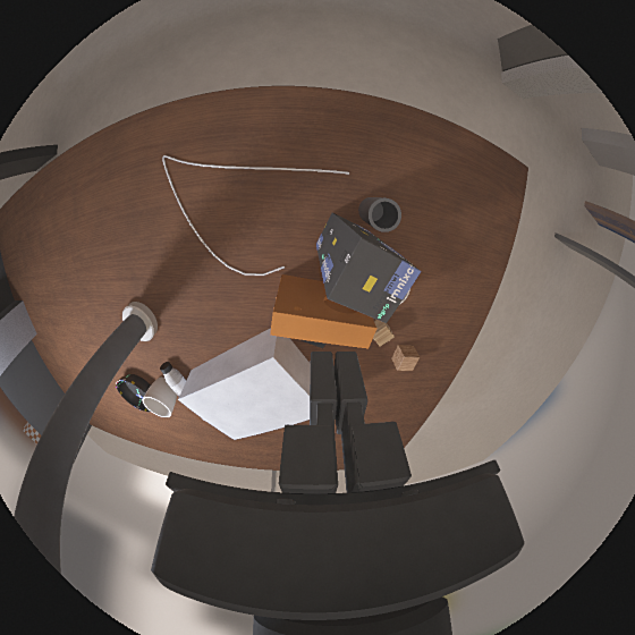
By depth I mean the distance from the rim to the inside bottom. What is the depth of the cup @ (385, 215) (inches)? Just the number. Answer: 2
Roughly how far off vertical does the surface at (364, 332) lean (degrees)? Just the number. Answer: 89
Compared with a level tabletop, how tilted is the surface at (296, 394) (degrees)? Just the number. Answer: 1
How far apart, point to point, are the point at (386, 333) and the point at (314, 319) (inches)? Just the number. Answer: 7
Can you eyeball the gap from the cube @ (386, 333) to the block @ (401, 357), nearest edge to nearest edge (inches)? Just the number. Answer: 2
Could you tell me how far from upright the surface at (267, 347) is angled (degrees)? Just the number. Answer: 0
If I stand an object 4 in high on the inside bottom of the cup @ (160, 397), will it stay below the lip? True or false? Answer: false
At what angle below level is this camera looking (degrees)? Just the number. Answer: 58
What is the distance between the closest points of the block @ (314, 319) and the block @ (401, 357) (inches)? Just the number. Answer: 6
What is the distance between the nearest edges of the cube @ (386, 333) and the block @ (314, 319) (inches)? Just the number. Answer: 2
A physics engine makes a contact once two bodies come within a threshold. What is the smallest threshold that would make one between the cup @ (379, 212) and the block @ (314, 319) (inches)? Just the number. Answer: 4
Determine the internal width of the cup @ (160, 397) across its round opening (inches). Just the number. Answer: 3
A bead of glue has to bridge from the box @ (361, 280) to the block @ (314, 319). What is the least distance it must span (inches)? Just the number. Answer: 2
